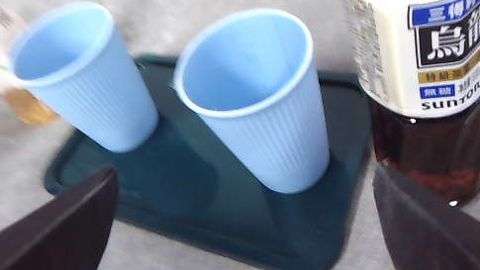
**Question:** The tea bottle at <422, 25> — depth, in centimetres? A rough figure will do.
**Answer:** 17

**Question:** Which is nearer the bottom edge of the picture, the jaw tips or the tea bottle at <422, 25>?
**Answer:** the jaw tips

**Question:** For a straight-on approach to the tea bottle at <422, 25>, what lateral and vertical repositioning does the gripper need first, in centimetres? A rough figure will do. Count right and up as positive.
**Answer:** 7, 3

